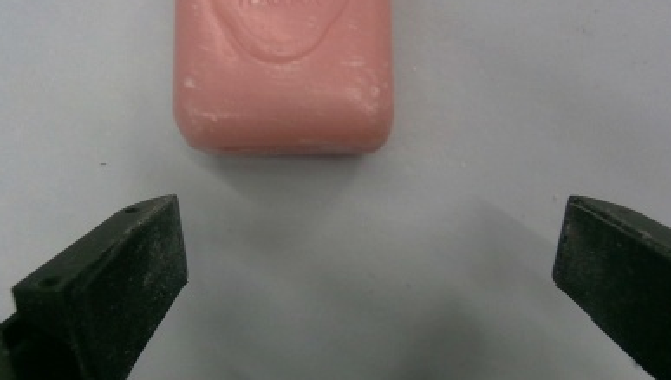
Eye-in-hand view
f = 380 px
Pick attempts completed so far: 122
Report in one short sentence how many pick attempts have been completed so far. 122 pick attempts have been completed so far.
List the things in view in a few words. pink soap bar, two black gripper fingers, grey surface
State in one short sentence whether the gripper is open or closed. The gripper is open.
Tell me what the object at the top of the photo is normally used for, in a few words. washing hands and body
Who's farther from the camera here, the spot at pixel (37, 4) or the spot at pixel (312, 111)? It would be the spot at pixel (37, 4).
